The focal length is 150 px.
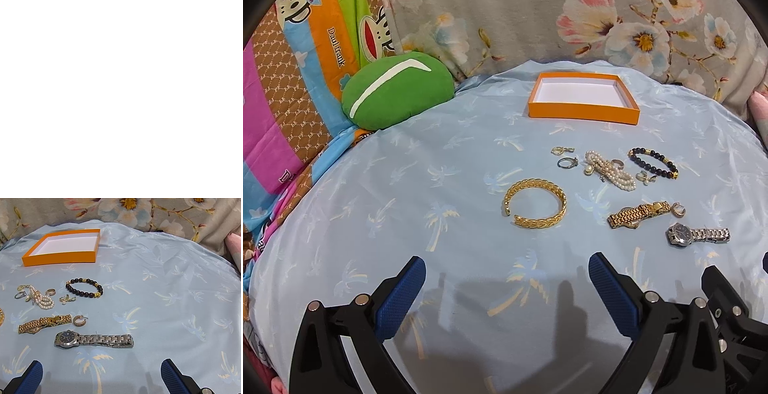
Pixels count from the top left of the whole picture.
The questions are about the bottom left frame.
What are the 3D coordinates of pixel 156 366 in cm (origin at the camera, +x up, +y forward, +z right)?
(-7.6, 14.5, 4.2)

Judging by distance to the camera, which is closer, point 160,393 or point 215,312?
point 160,393

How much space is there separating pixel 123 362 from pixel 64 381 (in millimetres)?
65

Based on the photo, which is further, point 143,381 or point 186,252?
point 186,252

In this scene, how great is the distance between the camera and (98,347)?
0.160 meters

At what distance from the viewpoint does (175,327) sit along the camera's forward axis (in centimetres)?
19.9

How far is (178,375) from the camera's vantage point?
8.2 cm

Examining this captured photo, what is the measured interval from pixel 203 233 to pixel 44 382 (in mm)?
764

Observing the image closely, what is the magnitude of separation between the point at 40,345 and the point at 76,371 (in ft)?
0.194

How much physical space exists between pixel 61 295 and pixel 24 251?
35.7cm

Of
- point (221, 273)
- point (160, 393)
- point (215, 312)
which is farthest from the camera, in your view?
point (221, 273)

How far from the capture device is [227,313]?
0.252 m

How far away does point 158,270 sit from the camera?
1.187ft

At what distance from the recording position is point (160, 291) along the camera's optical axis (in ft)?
0.915

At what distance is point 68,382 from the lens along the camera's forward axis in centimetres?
11.9

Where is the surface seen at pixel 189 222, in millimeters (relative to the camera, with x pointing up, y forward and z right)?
(349, 561, 321)

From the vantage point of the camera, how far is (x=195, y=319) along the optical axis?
221 millimetres

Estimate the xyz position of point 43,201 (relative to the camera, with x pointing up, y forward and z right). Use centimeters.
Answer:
(41.7, 46.1, -29.4)

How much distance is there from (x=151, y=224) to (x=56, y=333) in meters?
0.615

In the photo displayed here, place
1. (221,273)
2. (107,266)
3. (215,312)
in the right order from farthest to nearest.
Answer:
(221,273)
(107,266)
(215,312)

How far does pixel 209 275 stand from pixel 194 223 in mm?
318

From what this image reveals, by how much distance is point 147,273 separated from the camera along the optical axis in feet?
1.119
